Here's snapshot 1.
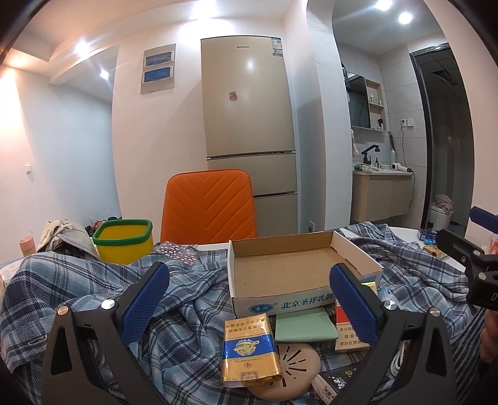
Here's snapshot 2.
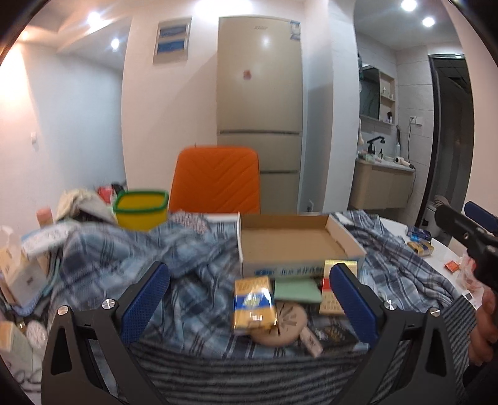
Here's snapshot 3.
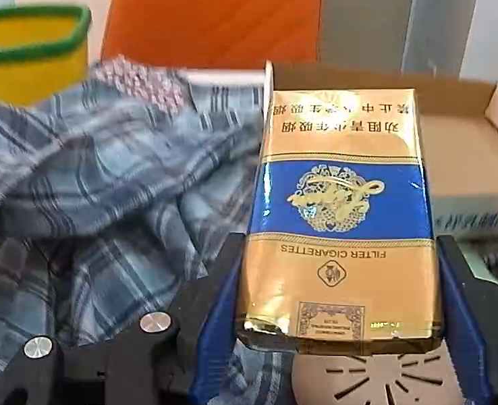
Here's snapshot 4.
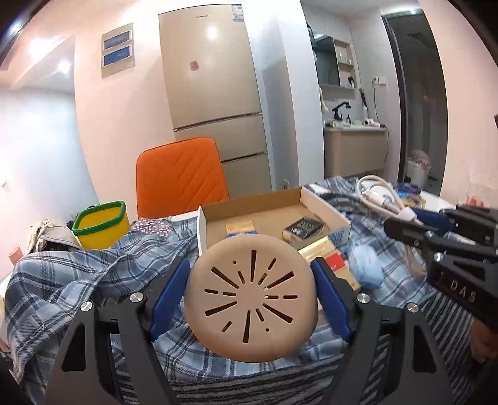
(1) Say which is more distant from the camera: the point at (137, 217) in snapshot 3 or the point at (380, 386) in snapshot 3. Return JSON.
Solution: {"answer": "point at (137, 217) in snapshot 3"}
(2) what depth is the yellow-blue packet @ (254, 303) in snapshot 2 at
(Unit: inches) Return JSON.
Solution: {"answer_in": 8.9}
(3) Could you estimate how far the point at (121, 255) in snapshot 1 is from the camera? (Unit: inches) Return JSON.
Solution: {"answer_in": 12.3}
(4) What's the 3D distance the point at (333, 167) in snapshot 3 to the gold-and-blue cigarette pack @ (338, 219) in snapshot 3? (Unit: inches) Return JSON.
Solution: {"answer_in": 0.7}
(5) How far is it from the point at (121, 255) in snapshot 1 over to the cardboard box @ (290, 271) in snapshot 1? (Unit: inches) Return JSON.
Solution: {"answer_in": 12.9}
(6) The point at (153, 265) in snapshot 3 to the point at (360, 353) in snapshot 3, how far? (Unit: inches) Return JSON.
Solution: {"answer_in": 6.2}
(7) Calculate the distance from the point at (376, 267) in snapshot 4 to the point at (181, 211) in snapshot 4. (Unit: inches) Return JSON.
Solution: {"answer_in": 25.3}
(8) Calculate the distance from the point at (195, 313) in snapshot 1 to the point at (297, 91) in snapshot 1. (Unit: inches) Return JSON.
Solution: {"answer_in": 67.4}
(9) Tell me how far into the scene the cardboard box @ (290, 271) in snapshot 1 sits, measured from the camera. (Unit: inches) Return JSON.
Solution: {"answer_in": 13.2}
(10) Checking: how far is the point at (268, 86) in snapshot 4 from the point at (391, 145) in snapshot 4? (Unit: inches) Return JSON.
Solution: {"answer_in": 54.0}
